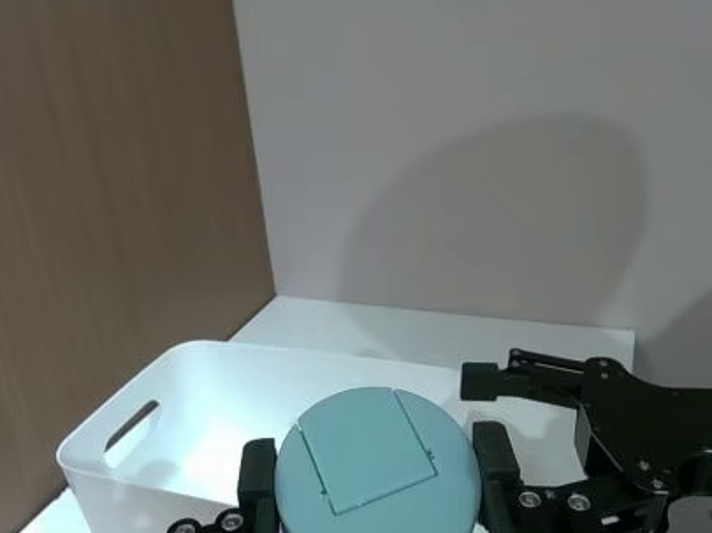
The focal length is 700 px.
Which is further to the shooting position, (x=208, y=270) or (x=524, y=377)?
(x=208, y=270)

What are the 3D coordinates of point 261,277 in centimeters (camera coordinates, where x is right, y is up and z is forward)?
(-13.1, -1.4, 95.6)

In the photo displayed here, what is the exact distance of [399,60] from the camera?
77.6 cm

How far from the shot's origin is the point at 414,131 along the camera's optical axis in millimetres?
804

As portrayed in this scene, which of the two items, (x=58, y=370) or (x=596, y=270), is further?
(x=596, y=270)

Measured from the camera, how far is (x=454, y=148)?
794 millimetres

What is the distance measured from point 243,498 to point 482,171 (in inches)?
26.34

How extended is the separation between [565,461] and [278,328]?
0.41 metres

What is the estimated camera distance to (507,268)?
2.726ft

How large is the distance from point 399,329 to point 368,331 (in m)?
0.04

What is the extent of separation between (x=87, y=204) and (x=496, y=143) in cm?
43.9

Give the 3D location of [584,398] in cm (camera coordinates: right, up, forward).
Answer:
(10.2, -5.8, 31.2)

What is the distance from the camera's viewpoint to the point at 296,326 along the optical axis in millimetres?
905

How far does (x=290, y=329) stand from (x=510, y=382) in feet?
1.91

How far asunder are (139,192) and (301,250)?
0.27 meters

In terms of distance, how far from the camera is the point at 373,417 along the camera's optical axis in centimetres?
17.7

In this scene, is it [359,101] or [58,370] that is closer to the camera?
[58,370]

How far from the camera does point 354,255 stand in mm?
908

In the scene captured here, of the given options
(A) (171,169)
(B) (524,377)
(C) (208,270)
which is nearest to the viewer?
(B) (524,377)

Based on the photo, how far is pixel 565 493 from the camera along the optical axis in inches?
6.28

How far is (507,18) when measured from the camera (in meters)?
0.71

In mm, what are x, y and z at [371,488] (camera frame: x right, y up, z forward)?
(4, -52, 166)

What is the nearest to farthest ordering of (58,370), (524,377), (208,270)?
(524,377) < (58,370) < (208,270)
